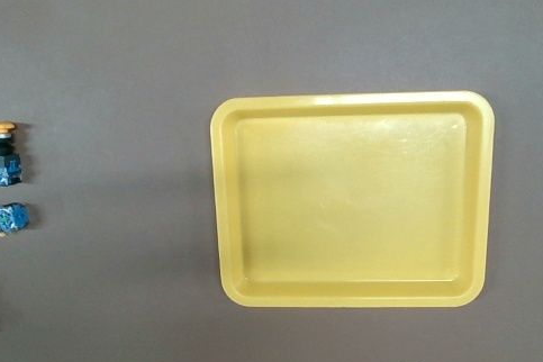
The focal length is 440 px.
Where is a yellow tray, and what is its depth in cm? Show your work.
Pixel: (353, 198)
Edges: (215, 199), (490, 199)
Span in pixels = 490 - 215 = 275 px
Actual span ≈ 33.3 cm
Distance from the camera = focal length * actual span / span in pixels = 440 * 33.3 / 275 = 53.3 cm
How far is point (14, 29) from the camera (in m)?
0.541
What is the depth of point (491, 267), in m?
0.557
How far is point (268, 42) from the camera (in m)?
0.521
